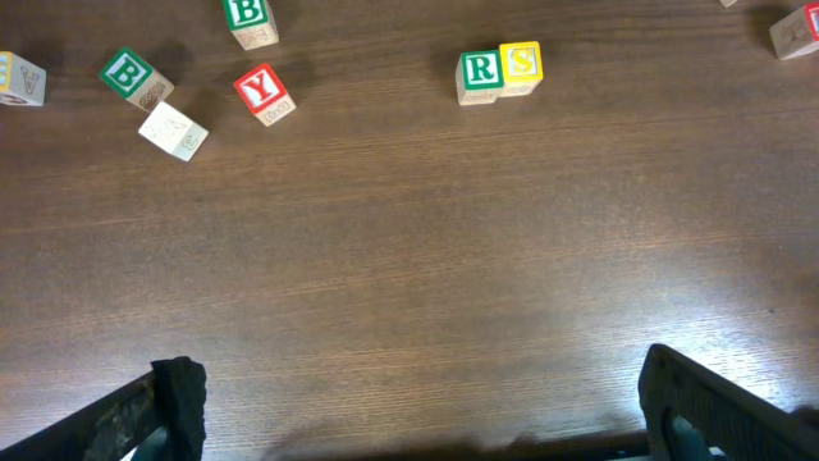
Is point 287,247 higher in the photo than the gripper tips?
yes
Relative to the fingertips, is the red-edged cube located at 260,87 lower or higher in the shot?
higher
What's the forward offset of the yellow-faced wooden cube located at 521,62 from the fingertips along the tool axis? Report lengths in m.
0.267 m
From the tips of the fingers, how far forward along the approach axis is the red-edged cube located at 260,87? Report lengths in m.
0.252 m
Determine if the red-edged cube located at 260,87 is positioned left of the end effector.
yes
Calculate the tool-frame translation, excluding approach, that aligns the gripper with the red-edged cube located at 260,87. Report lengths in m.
0.112 m to the left and 0.033 m up
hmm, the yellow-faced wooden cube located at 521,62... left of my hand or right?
right
